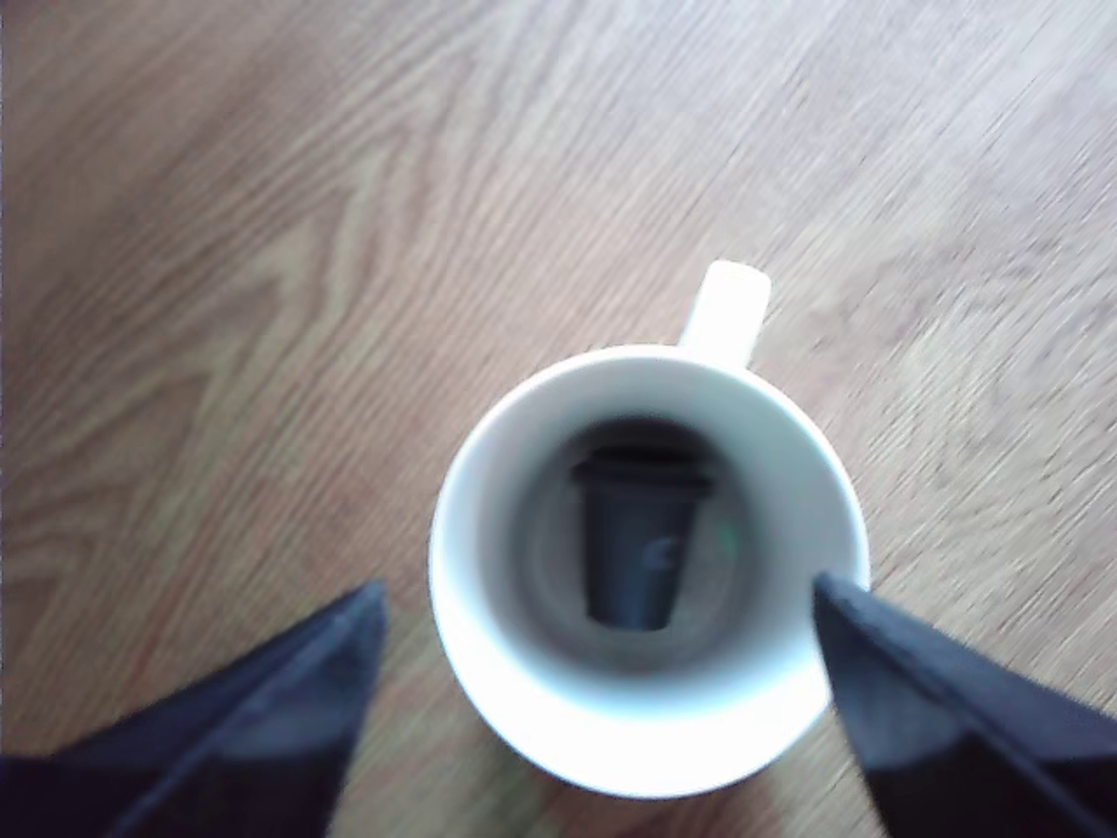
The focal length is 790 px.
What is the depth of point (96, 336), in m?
0.244
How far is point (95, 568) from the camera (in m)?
0.234
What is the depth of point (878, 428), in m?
0.228
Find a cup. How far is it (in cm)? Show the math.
Location: (508, 700)
Edge pixels: (565, 362), (734, 783)
Apparent span = √((734 - 565)² + (783 - 362)²) = 454 px
Actual span ≈ 8.2 cm
Depth = focal length × actual span / apparent span = 790 × 8.2 / 454 = 14.3 cm
